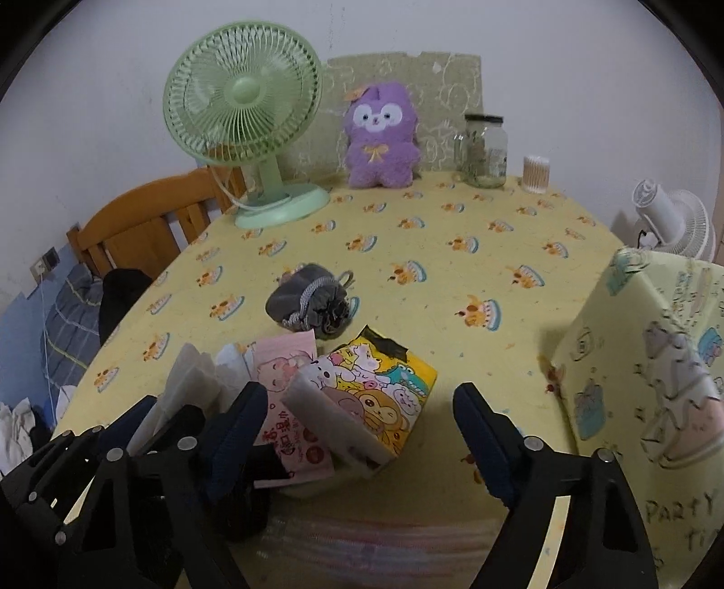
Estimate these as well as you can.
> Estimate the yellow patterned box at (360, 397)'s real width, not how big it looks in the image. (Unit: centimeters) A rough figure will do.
5 centimeters
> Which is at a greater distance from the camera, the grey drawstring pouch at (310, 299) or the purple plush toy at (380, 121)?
the purple plush toy
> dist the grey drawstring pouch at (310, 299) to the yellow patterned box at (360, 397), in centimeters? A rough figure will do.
10 centimeters
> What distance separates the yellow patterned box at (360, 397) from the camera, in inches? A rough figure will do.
4 inches
